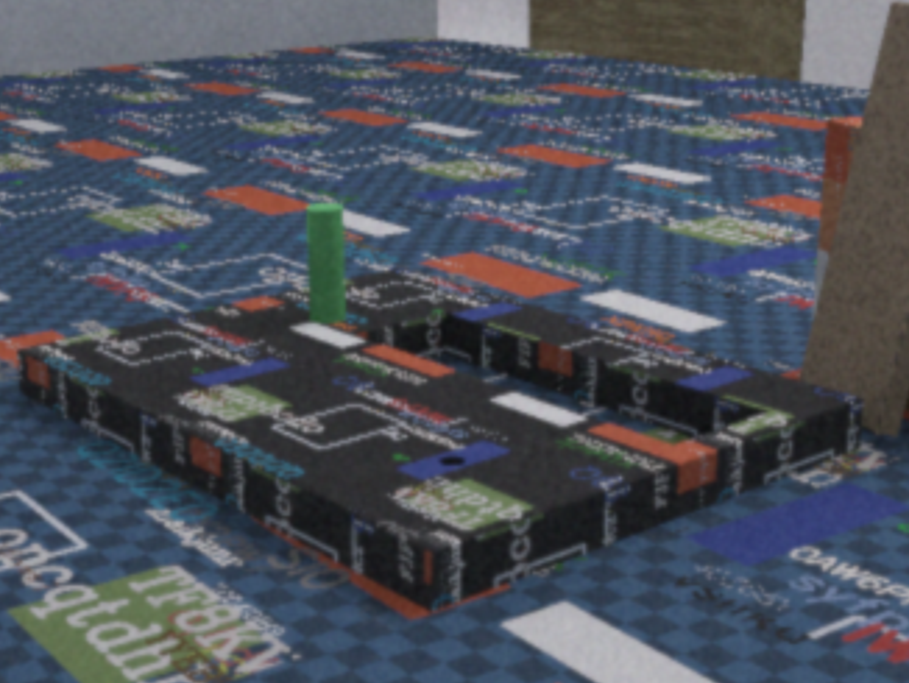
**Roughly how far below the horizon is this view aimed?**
17 degrees

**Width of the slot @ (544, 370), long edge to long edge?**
0.041 meters

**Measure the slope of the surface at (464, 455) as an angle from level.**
3 degrees

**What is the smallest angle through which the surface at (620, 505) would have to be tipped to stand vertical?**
0 degrees

